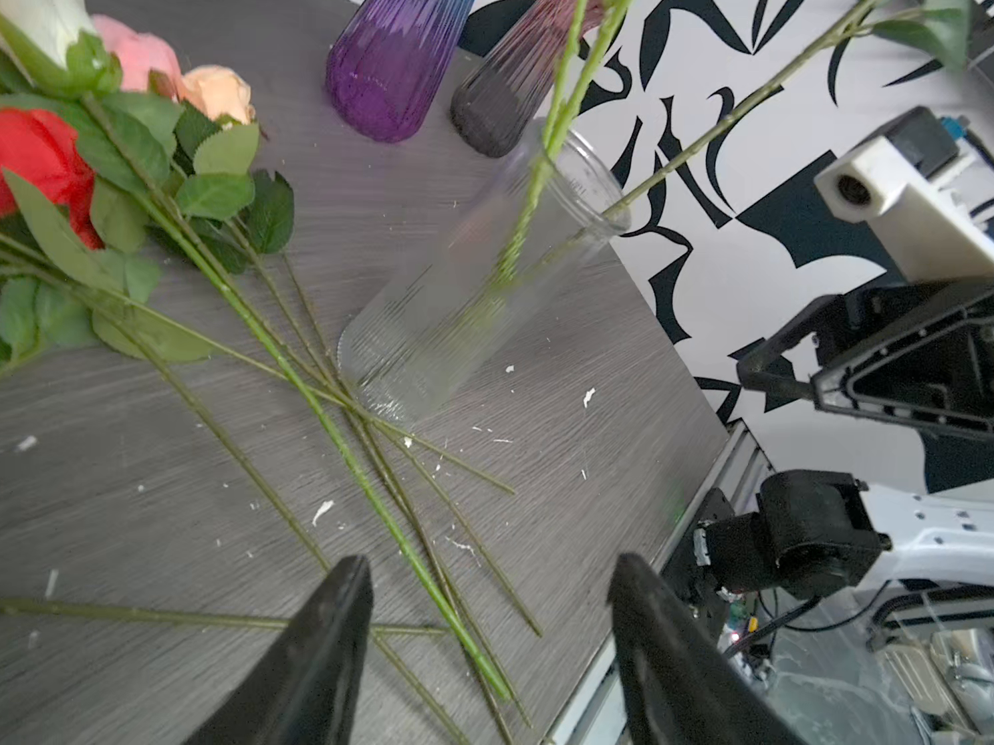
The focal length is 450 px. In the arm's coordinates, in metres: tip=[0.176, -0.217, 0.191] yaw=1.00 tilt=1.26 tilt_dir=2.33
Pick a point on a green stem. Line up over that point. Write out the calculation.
Green stem: pixel (160, 615)
Spot straight below the gripper: (239, 673)
Gap right in the image: about -0.040 m
Gap up in the image: about 0.017 m
Image right, in the arm's axes = (cos(yaw), sin(yaw)) = (cos(1.00), sin(1.00)) = (0.540, 0.841)
Image up, in the arm's axes = (-sin(yaw), cos(yaw)) = (-0.841, 0.540)
Move = gap right * image right + gap up * image up = -0.040 * (0.540, 0.841) + 0.017 * (-0.841, 0.540) = (-0.036, -0.024) m
Target = tip + move = (0.176, -0.217) + (-0.036, -0.024) = (0.140, -0.241) m
Distance to move = sqrt((-0.036)^2 + (-0.024)^2) = 0.043 m
Lined up to begin with (within 0.02 m)? 0.043 >= 0.02, so no
